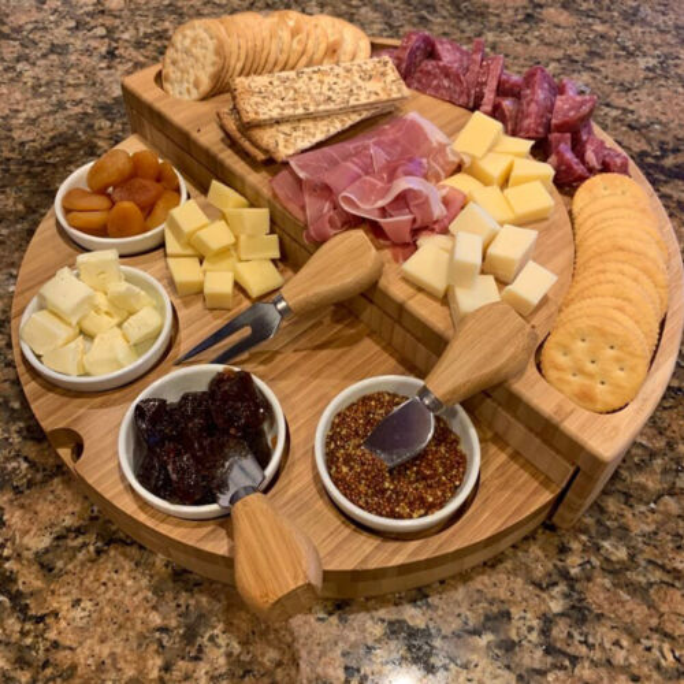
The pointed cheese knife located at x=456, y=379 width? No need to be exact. approximately 22 mm
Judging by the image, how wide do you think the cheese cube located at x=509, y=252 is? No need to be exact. approximately 20 mm
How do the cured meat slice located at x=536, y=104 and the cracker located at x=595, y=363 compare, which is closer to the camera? the cracker
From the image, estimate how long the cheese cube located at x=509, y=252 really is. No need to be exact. approximately 29 mm
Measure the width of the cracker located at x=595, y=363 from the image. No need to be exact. approximately 49 mm
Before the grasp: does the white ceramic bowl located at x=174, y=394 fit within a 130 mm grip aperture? yes
